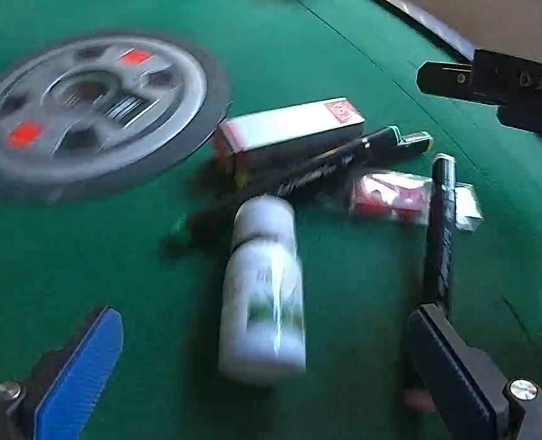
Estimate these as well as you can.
Q: the white bottle located at (264, 287) vs pixel (131, 274), which is further away
A: Pixel (131, 274)
Q: Estimate how far pixel (26, 20) lies from the white bottle located at (264, 287) in the physical scene. A rough figure will do.
A: 443 mm
Q: Out of pixel (222, 74) and pixel (26, 20), which is closer in?
A: Pixel (222, 74)
Q: Depth-wise, which is further back, pixel (496, 168) or pixel (307, 41)?
A: Pixel (307, 41)
